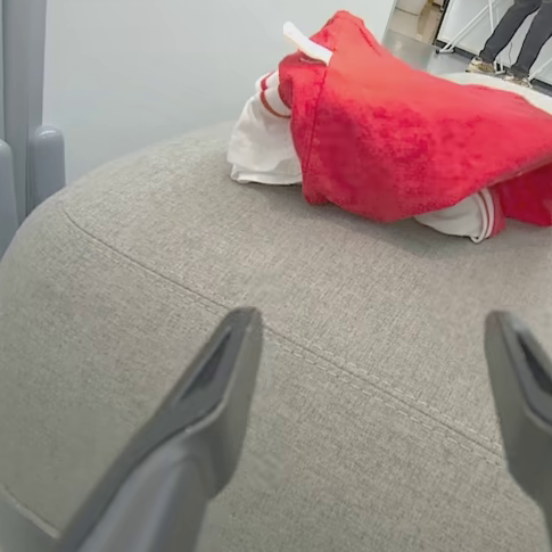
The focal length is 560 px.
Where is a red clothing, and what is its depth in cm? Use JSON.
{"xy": [414, 140], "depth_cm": 30.2}
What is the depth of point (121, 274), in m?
0.295
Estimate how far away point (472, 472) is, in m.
0.256
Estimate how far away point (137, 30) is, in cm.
64.1
